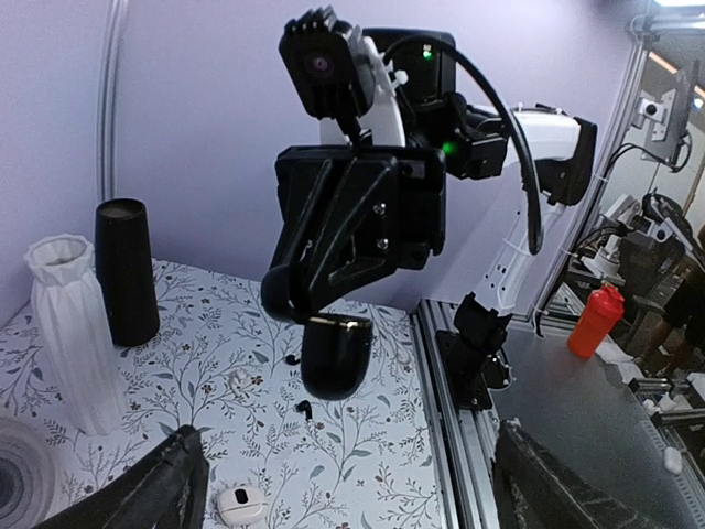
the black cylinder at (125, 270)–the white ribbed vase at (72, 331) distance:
169 mm
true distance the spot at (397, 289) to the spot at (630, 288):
1588 mm
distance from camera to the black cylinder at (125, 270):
442 mm
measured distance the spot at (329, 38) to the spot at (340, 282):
109 mm
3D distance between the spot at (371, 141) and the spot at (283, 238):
81 mm
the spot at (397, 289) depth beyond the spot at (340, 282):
640 mm
